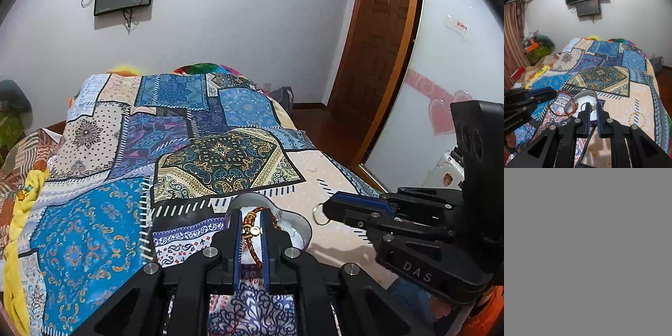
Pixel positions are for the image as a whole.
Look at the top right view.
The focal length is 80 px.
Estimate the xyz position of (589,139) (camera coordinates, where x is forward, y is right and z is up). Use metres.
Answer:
(0.148, 0.003, -0.124)

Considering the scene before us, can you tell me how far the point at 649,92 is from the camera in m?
0.225

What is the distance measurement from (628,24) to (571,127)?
151.4 centimetres

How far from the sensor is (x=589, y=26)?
1152mm

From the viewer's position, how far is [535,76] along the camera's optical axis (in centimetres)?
58.9

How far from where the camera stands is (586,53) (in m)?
0.607

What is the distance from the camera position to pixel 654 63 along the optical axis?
968 millimetres

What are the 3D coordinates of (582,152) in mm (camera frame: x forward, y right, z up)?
(127, -15, -149)

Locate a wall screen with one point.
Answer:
(588,7)

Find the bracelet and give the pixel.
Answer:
[563, 111]

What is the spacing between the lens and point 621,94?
0.246 m

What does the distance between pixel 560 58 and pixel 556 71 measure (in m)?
0.158

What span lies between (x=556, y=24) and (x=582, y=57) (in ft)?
4.347

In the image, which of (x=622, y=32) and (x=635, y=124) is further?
(x=622, y=32)

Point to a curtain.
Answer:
[506, 38]

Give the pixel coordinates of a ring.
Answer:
(583, 106)

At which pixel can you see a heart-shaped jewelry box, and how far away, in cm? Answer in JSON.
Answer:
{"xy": [584, 94], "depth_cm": 23.7}

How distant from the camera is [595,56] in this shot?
0.585m

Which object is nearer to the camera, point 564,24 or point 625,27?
point 625,27

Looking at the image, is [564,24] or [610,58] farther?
[564,24]

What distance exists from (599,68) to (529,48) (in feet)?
5.172

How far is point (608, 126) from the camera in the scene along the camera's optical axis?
71 mm

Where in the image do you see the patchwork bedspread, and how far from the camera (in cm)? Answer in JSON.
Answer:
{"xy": [620, 77], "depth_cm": 29.1}
